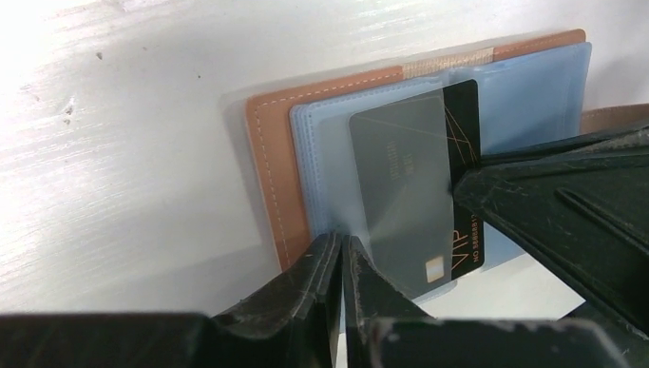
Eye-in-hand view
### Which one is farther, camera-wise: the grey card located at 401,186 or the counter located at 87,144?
the grey card

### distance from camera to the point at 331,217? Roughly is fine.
0.15 m

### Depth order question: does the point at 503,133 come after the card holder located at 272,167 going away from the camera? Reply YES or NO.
YES

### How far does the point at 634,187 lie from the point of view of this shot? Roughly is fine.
0.13 m

